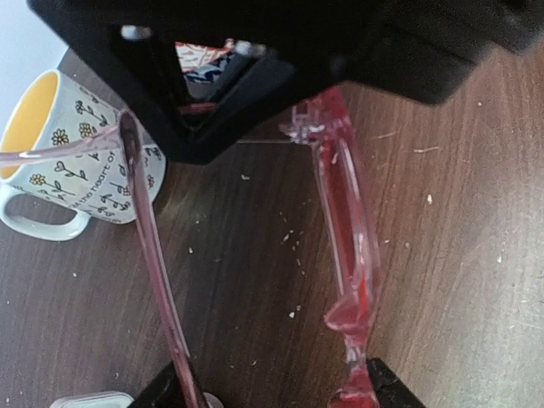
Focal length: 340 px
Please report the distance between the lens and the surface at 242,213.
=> 23.3 cm
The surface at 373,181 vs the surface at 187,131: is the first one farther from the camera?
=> Yes
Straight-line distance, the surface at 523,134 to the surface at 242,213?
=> 19.6 cm
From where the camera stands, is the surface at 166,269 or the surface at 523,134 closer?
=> The surface at 523,134
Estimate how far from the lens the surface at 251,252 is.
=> 22.2 cm
